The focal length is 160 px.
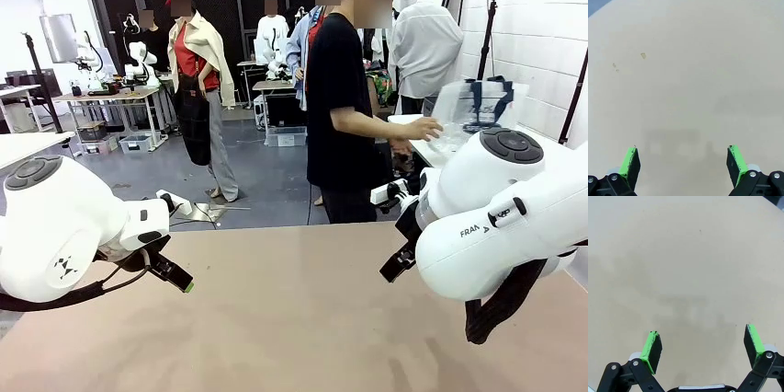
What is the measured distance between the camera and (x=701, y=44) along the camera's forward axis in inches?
10.44

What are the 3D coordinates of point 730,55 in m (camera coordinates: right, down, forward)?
(0.072, -0.070, 0.256)

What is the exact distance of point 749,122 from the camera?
235 millimetres

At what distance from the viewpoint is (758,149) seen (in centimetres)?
22.7

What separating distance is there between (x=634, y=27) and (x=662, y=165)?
25.7 centimetres

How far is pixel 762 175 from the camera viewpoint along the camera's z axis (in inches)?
3.58

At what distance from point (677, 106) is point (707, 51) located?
10.3 centimetres

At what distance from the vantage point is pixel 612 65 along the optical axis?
283 mm

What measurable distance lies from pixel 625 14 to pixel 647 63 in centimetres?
13.5

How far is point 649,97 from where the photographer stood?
26.4 cm

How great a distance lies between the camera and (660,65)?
26.9cm

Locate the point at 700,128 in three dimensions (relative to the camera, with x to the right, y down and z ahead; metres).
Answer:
(0.022, 0.047, 0.245)

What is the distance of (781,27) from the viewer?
0.250 m

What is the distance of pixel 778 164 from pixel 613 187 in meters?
0.241

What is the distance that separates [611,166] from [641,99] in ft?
0.439

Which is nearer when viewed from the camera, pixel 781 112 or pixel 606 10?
pixel 781 112

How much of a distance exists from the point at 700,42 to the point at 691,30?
0.030 metres

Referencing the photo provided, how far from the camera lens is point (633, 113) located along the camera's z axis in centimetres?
26.3

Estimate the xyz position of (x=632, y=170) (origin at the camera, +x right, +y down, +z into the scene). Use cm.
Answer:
(-4.1, 5.4, 11.1)
